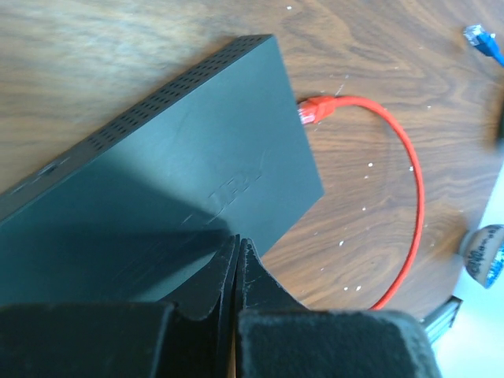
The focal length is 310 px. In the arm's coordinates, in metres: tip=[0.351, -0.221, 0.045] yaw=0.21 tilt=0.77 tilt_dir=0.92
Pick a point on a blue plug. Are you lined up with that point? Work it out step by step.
Blue plug: at (480, 39)
Where the gripper would land if it went straight down: (206, 217)
Error right in the picture ≈ 0.291 m
Error up in the picture ≈ 0.110 m
Picture right, in the arm's axes = (cos(yaw), sin(yaw)) = (cos(0.21), sin(0.21)) = (0.978, 0.208)
Picture up, in the arm's axes = (-sin(yaw), cos(yaw)) = (-0.208, 0.978)
Move = error right · picture right + error up · picture up = 0.291 · (0.978, 0.208) + 0.110 · (-0.208, 0.978) = (0.262, 0.168) m
Goal = tip + move = (0.351, -0.221) + (0.262, 0.168) = (0.613, -0.053) m
Distance to move = √(0.262² + 0.168²) = 0.311 m
Lined up (within 0.02 m)? 0.311 ≥ 0.02, so no
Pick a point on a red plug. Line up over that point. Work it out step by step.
Red plug: at (313, 109)
Where the gripper would land if it went straight down: (206, 217)
Error right in the picture ≈ 0.066 m
Error up in the picture ≈ 0.057 m
Picture right, in the arm's axes = (cos(yaw), sin(yaw)) = (cos(0.21), sin(0.21)) = (0.978, 0.208)
Picture up, in the arm's axes = (-sin(yaw), cos(yaw)) = (-0.208, 0.978)
Move = error right · picture right + error up · picture up = 0.066 · (0.978, 0.208) + 0.057 · (-0.208, 0.978) = (0.053, 0.069) m
Goal = tip + move = (0.351, -0.221) + (0.053, 0.069) = (0.404, -0.152) m
Distance to move = √(0.053² + 0.069²) = 0.087 m
Already lined up (within 0.02 m)? 0.087 ≥ 0.02, so no
